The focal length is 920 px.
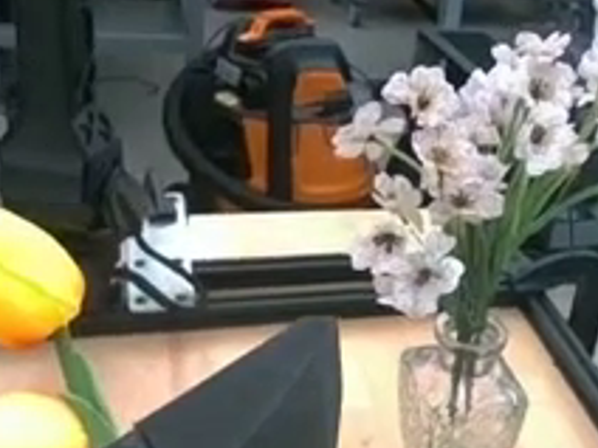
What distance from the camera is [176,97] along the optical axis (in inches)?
90.62

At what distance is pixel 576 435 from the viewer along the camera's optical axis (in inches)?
25.61

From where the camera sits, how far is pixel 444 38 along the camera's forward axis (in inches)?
102.20

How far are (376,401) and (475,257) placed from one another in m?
0.240

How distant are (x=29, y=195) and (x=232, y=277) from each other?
188 mm

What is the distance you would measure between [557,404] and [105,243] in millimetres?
364

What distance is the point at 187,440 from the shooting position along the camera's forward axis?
7.5cm

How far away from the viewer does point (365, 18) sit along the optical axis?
3.903 m

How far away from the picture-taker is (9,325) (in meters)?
0.259

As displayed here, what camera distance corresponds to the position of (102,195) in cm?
69.6

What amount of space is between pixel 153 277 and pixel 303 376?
68.1 cm

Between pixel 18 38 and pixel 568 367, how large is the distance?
46.7cm

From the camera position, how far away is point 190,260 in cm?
81.1

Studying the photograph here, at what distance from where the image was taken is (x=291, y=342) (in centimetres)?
9.7

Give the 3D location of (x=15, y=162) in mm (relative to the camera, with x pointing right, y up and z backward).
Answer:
(-188, 43, -659)

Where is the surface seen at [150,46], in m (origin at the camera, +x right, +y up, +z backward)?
(-0.468, 0.583, -3.086)

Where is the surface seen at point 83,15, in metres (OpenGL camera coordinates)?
(-0.140, 0.140, -0.636)
